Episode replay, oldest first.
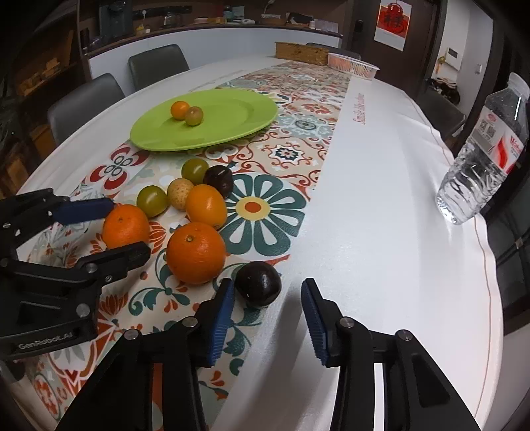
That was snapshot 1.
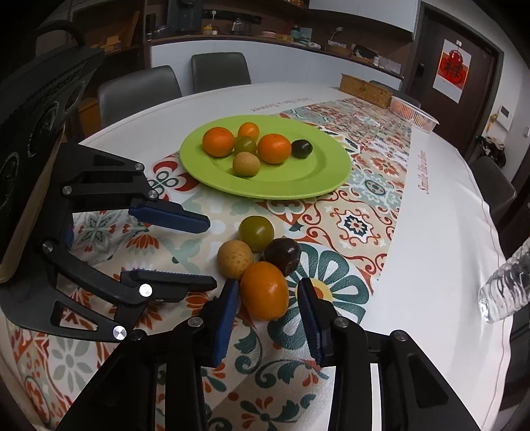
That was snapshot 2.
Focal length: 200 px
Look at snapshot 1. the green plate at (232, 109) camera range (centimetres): 28
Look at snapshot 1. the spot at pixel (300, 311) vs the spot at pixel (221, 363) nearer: spot at pixel (221, 363)
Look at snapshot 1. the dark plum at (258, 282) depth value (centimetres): 11
